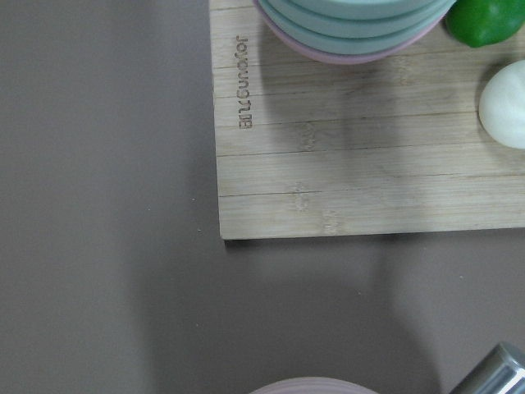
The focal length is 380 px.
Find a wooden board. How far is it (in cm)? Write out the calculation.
Location: (372, 148)
Edge pixels: (215, 119), (477, 119)
Span in pixels = 477 - 215 = 262 px
Actual span ≈ 19.4 cm
Depth = focal length * actual span / span in pixels = 380 * 19.4 / 262 = 28.1 cm
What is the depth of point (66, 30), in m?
0.313
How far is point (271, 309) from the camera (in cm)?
30.2
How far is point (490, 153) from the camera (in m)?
0.278
